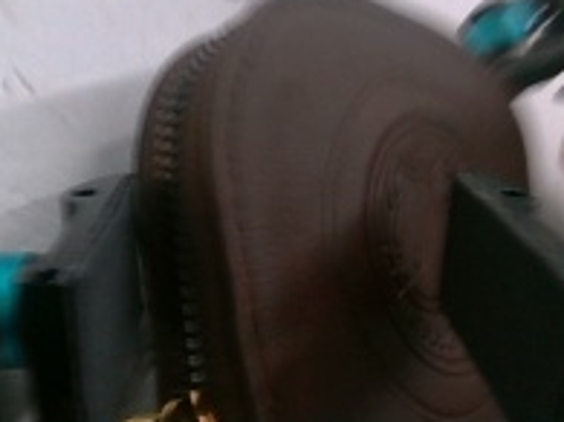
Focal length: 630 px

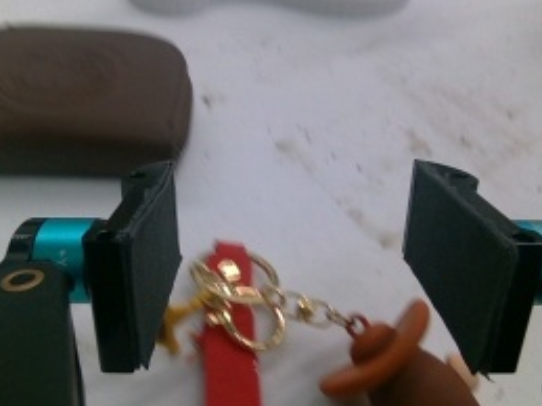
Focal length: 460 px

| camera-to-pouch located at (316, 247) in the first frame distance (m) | 0.09 |
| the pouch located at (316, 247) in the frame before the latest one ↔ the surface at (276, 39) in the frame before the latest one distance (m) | 0.03 |
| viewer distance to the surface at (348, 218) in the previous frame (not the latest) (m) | 0.10 |
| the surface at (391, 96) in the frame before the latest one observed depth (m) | 0.11 |
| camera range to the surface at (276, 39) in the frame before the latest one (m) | 0.10 |
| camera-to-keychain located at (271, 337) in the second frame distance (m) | 0.16 |
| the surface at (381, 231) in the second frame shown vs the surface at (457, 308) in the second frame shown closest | surface at (457, 308) in the second frame shown |
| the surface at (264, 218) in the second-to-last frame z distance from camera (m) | 0.09 |
